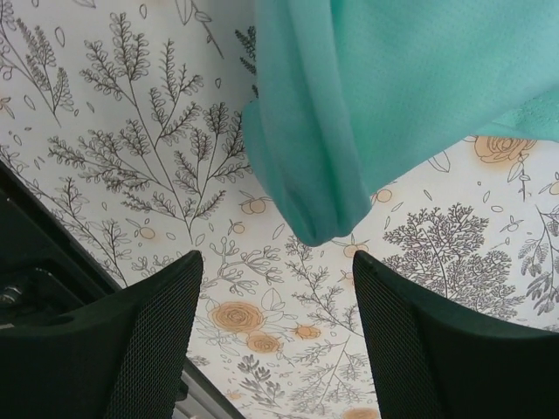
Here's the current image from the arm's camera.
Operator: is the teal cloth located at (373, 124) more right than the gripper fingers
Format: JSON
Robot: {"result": true}
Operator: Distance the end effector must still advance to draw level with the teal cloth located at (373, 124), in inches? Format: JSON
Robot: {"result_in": 0.2}
